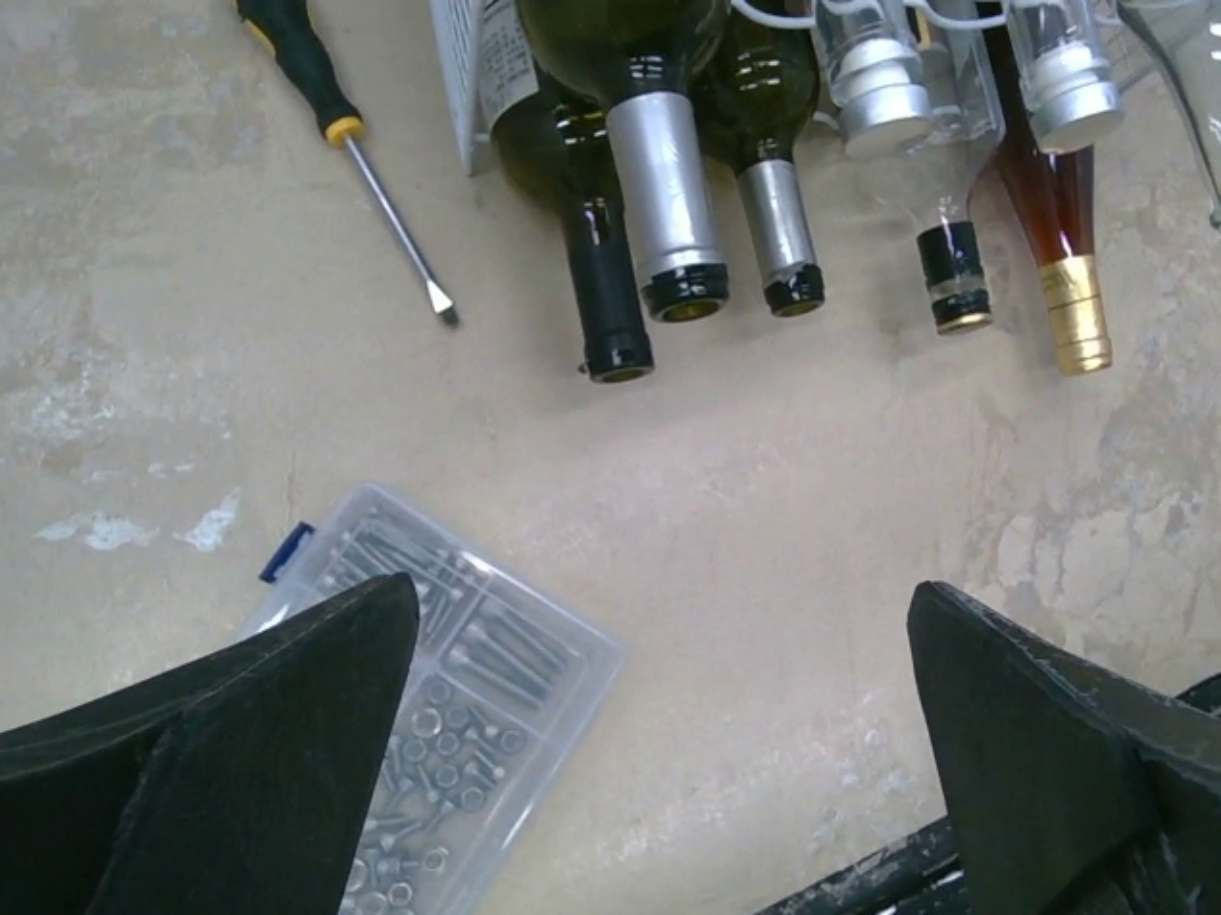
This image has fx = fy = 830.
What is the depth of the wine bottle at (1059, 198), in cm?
43.7
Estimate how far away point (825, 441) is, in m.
0.445
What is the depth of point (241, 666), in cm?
9.8
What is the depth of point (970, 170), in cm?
42.1
